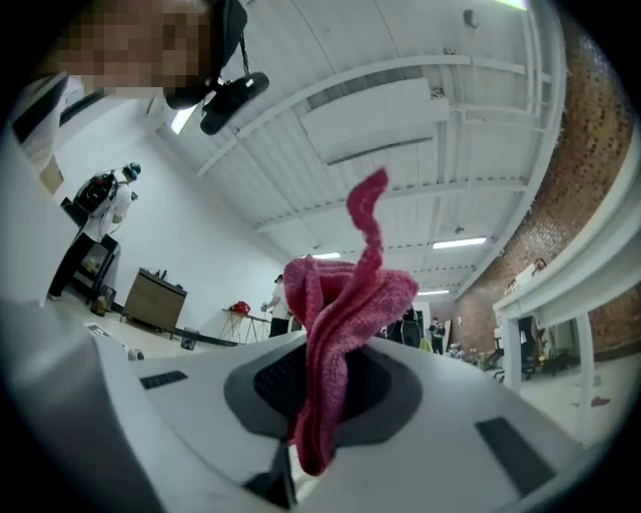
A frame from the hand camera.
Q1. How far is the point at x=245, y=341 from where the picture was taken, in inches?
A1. 116.5 in.

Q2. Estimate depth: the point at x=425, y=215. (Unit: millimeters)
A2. 2597 mm.

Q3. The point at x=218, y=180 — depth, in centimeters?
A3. 251.4 cm.

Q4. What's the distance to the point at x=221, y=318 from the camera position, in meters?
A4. 2.596 m.

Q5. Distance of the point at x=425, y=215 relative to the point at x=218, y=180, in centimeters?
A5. 416.9 cm.

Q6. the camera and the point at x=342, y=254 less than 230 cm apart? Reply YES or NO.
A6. NO.

